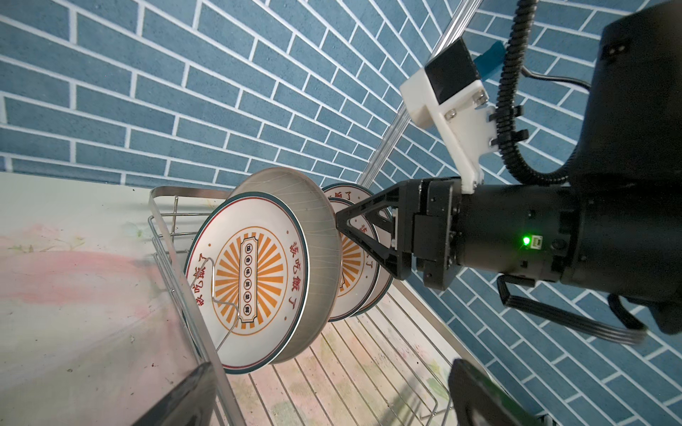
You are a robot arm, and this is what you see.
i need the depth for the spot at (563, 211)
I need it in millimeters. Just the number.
113
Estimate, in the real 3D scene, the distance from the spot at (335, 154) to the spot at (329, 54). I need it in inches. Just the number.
9.6
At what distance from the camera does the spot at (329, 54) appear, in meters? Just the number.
0.508
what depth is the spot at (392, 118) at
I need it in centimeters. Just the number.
75.2
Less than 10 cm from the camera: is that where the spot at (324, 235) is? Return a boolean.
False
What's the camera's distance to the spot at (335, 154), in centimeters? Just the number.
70.4
